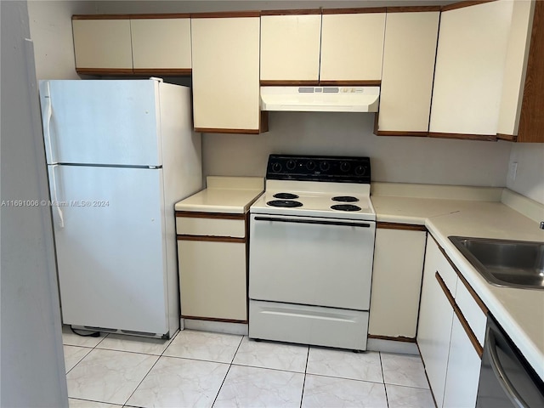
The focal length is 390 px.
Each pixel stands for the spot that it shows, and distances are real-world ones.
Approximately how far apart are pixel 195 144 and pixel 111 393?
5.42 ft

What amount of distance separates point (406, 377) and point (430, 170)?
54.2 inches

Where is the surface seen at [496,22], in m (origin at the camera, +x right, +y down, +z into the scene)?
(1.15, -0.93, 1.97)

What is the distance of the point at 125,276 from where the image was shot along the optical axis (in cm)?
241

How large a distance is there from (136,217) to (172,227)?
0.23 metres

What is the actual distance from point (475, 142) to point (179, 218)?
2.05 meters

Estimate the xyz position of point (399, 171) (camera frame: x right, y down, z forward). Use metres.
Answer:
(0.91, -0.23, 2.76)

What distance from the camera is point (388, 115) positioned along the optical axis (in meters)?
2.38

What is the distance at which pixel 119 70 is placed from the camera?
2.58m

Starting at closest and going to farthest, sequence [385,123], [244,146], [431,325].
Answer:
1. [431,325]
2. [385,123]
3. [244,146]

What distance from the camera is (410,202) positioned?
259 centimetres

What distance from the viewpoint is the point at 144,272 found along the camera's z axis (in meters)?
2.39

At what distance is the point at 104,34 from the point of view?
2547mm

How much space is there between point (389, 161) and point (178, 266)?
5.38ft

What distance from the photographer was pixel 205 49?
2465 millimetres

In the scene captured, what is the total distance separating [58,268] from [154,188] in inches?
34.1

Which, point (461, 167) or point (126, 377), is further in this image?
point (461, 167)

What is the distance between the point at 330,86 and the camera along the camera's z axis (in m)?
2.41

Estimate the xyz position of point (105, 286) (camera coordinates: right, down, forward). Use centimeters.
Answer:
(-105, 52, 244)

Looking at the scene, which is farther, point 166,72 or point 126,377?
point 166,72

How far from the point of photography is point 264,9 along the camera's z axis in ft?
8.68

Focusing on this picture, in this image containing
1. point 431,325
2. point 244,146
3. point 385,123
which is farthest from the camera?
point 244,146

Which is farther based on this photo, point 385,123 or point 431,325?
point 385,123
